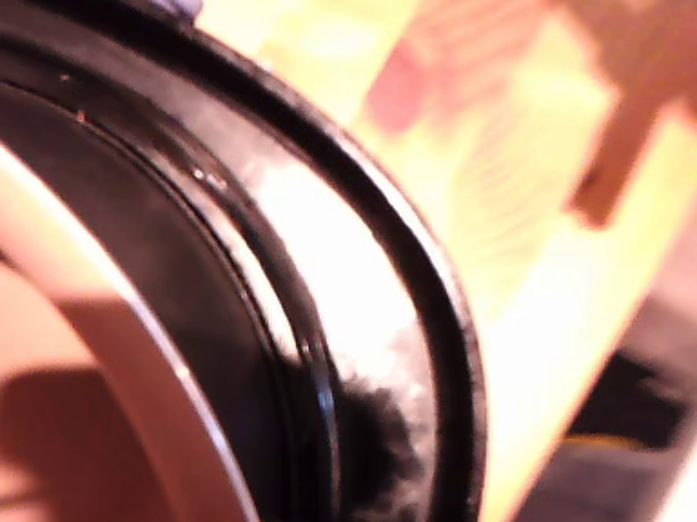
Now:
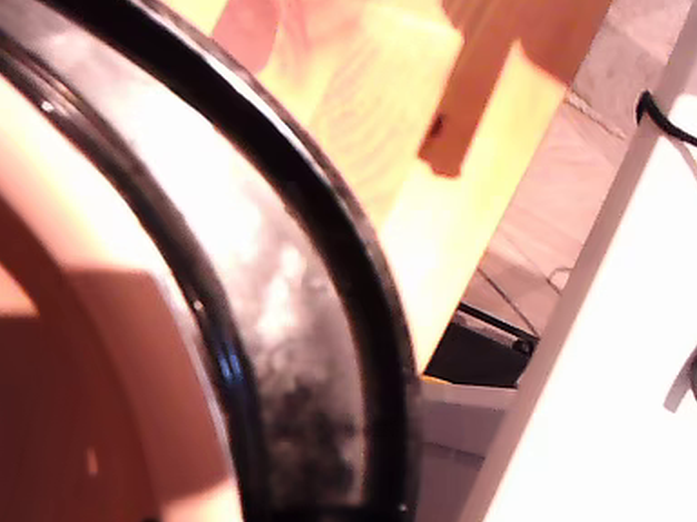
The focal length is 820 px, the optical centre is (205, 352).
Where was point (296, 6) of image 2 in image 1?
[444, 72]
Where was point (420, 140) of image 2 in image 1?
[566, 194]
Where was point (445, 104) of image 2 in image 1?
[598, 158]
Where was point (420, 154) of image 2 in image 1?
[566, 208]
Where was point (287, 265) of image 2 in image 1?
[377, 285]
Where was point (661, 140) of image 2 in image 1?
out of view
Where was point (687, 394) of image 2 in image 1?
out of view
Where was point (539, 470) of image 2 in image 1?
out of view
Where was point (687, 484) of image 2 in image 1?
out of view
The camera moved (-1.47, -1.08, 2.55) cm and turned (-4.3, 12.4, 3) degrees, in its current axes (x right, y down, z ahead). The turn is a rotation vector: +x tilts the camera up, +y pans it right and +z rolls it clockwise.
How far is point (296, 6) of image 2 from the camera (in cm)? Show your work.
Match in image 1: (444, 72)
Lens distortion: small
Without the rotation = (444, 72) rotated by (4.3, -12.4, -3) degrees = (248, 5)
Disparity in x = 248 − 296 = -48 px
Pixels from centre = 248 − 205 = 43 px
Depth = (focal length × move right − pixels from centre × move ahead) / disparity = (820 × (-1.47) − 43 × 2.55) / (-48) = (-1205.4 − 109.65) / (-48) = -1315.05 / (-48) = 27.4 cm
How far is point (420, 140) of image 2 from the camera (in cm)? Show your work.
Match in image 1: (566, 194)
Lens distortion: small
Without the rotation = (566, 194) rotated by (4.3, -12.4, -3) degrees = (364, 128)
Disparity in x = 364 − 420 = -56 px
Pixels from centre = 364 − 205 = 159 px
Depth = (focal length × move right − pixels from centre × move ahead) / disparity = (820 × (-1.47) − 159 × 2.55) / (-56) = (-1205.4 − 405.45) / (-56) = -1610.85 / (-56) = 28.8 cm
